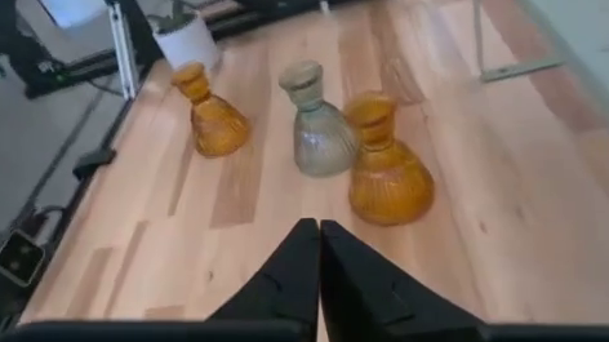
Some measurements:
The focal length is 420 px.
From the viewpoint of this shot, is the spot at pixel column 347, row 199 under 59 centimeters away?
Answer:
Yes
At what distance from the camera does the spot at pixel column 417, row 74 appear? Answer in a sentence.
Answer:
The spot at pixel column 417, row 74 sits about 44.9 centimeters away.
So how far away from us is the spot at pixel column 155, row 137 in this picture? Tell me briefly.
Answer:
Maybe 52.1 centimeters.
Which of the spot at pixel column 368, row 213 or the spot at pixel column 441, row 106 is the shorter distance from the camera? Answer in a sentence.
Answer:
The spot at pixel column 368, row 213 is closest.
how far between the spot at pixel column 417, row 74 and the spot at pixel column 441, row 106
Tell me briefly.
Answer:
Around 6.3 centimeters, point to point.
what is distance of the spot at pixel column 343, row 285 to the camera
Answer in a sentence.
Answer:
It's 7.7 centimeters away.
